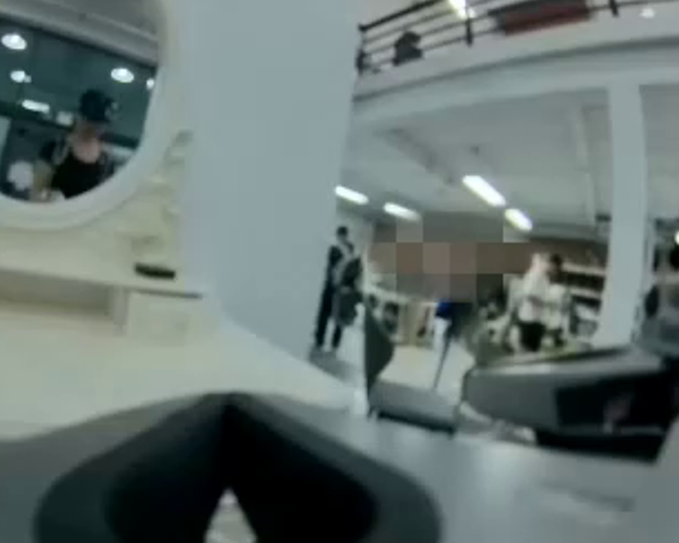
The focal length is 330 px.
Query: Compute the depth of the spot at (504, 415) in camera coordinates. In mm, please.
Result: 165
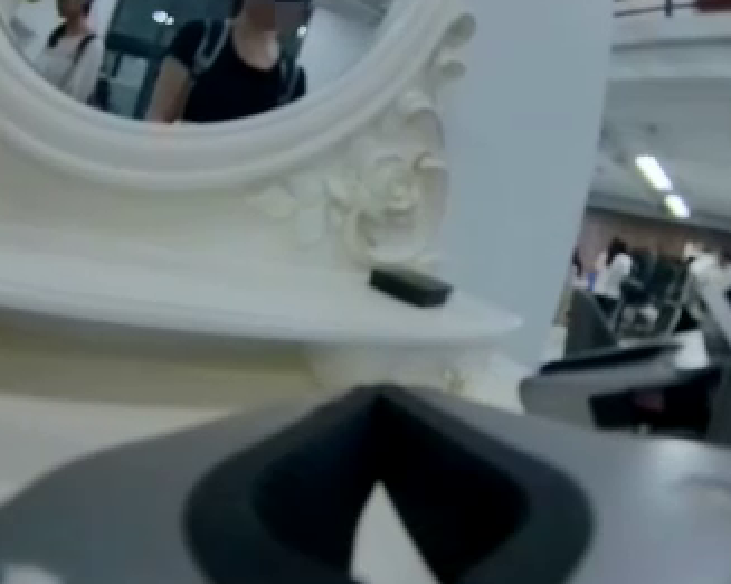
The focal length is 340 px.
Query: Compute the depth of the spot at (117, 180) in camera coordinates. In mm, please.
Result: 209
